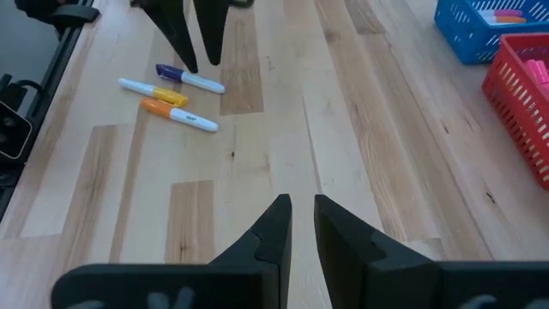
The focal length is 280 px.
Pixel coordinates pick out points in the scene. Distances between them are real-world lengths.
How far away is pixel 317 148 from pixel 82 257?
218 millimetres

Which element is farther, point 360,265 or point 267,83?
point 267,83

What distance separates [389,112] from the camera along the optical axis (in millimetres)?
291

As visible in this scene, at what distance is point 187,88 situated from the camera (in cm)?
31.1

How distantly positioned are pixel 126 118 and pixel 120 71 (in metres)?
0.075

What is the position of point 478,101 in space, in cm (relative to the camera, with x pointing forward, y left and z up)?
(29.8, -21.9, 5.8)

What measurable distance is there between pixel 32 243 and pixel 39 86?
18.7cm

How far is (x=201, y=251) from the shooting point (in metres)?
0.219

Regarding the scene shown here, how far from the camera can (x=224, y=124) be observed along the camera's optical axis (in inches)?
11.22

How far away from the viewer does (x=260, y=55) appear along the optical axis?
339 mm

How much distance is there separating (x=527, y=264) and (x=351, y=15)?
0.408m

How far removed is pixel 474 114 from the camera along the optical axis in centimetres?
28.9

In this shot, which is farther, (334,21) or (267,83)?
(334,21)

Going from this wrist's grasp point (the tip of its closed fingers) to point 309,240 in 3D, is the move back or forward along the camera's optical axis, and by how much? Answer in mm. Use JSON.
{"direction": "forward", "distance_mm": 114}

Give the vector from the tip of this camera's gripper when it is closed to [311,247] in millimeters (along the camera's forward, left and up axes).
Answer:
(111, -18, -54)

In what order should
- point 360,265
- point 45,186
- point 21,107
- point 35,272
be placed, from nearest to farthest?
point 360,265, point 35,272, point 45,186, point 21,107

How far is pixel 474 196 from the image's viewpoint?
0.241m

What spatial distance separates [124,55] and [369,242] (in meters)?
0.374

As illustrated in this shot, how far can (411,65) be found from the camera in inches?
12.88

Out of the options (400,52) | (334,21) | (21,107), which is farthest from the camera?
(334,21)

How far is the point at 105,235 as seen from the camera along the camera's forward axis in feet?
0.741

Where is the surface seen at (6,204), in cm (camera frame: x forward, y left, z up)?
(24.1, 23.5, -4.3)

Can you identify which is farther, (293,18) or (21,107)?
(293,18)

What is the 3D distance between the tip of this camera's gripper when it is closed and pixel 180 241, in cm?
15.2

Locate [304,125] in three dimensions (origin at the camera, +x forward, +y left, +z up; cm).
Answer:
(28.3, -2.9, 3.1)

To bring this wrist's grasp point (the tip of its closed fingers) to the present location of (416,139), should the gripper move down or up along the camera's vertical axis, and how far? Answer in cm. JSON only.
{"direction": "up", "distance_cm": 3.5}

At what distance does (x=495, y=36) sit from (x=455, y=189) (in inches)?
6.77
